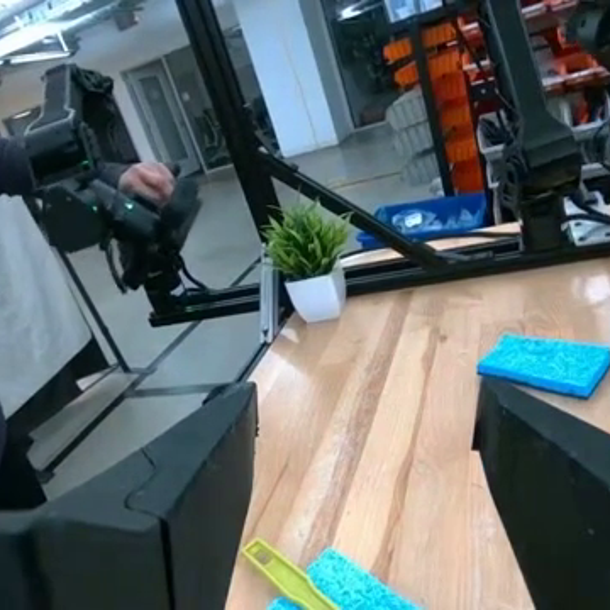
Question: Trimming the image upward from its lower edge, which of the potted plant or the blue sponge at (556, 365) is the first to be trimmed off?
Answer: The blue sponge.

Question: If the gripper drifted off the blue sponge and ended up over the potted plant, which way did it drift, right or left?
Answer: Left.

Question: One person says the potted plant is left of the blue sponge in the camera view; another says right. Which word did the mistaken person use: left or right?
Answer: Right.

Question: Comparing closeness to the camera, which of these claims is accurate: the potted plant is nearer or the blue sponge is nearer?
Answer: The blue sponge is nearer.

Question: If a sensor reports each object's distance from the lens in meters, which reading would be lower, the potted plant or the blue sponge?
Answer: The blue sponge.

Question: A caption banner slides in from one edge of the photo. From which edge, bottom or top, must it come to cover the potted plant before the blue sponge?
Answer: Top.

